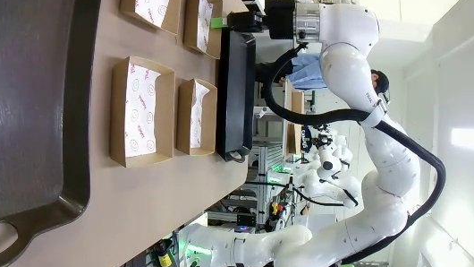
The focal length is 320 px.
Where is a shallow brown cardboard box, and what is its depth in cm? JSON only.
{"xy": [186, 96], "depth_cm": 57.7}
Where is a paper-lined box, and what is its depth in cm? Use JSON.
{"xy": [142, 127], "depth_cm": 46.7}
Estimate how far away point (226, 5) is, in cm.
78.2
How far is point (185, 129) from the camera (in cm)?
58.3
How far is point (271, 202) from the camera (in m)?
2.71
